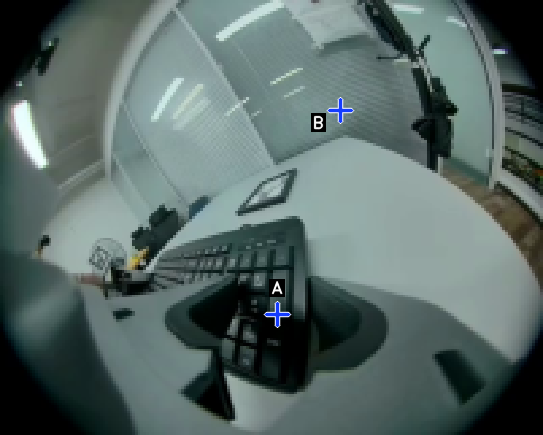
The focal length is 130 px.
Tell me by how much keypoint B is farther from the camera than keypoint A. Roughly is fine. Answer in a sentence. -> Relative to the camera, keypoint B is deeper than keypoint A by 421 mm.
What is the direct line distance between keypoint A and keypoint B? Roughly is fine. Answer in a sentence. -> Measured point to point, keypoint A and keypoint B are 817 mm apart.
